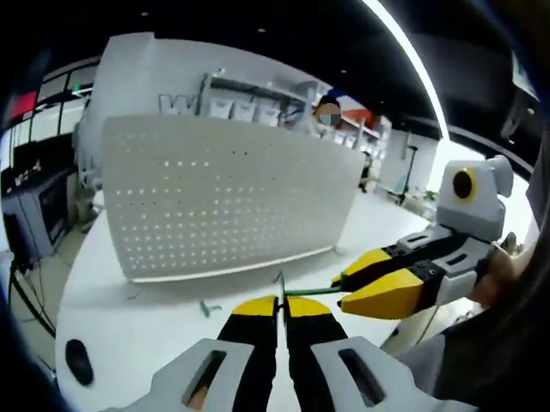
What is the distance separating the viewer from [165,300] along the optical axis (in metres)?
0.31

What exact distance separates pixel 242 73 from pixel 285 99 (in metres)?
0.85

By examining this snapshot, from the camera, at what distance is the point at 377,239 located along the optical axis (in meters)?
0.82

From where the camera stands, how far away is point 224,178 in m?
0.35

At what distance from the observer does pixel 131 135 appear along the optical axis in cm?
21.9

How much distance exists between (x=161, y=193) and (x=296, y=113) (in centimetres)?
315.5

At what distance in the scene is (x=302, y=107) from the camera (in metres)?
2.77

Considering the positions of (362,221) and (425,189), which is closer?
(362,221)

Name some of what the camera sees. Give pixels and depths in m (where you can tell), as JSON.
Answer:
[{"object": "thin green hook assembly", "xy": [310, 291]}, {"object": "upright perforated mounting plate", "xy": [224, 193], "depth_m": 0.366}]

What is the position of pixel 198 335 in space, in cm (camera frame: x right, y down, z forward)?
(-15.2, 24.0, 26.5)

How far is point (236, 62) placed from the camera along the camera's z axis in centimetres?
207.5

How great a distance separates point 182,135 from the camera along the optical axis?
10.74 inches

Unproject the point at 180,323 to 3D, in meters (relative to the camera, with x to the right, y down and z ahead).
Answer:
(-0.195, 0.226, 0.275)

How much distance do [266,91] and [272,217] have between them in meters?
2.47

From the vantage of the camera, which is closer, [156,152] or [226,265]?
[156,152]

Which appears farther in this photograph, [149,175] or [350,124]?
[350,124]

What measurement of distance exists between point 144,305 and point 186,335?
11.9 cm

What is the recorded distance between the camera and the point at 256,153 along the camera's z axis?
364 mm
